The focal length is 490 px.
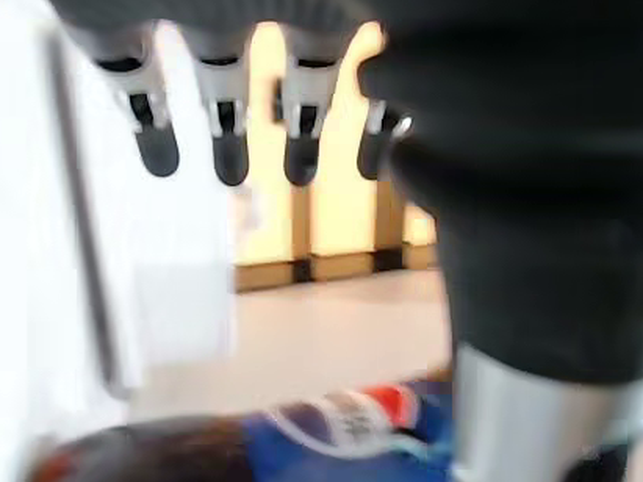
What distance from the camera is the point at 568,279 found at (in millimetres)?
64

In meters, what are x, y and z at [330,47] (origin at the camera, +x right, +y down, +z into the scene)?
(0.002, -0.049, 0.139)

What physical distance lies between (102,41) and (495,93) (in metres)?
0.084

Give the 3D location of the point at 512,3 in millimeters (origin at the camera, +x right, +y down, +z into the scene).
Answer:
(18, -22, 53)

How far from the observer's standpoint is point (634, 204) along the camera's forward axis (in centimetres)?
5.8

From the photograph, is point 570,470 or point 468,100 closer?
point 468,100

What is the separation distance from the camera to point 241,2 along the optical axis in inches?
3.19

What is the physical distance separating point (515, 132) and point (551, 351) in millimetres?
32

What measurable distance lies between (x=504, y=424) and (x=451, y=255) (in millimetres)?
33

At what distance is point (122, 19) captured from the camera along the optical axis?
0.091 m

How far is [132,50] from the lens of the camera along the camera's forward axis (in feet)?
0.385

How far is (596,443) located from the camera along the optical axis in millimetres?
78

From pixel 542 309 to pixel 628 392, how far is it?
0.066 ft

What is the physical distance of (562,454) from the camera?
80 millimetres

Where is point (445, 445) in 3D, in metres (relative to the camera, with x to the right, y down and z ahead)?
(0.045, 0.074, 0.173)

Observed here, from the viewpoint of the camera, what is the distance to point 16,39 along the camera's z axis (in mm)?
206

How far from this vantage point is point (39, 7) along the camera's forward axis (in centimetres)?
24.1

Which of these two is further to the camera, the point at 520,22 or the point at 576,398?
the point at 576,398

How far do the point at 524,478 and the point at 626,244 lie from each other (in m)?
0.049
